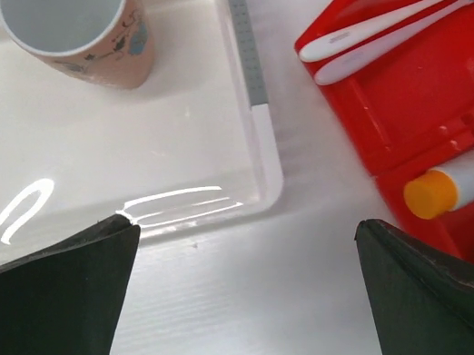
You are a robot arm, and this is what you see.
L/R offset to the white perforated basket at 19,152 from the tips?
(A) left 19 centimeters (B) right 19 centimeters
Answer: (A) left 19 centimeters
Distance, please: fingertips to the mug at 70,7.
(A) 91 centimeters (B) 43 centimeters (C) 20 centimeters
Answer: (C) 20 centimeters
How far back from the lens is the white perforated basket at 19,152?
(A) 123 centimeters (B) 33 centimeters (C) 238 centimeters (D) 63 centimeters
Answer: (B) 33 centimeters
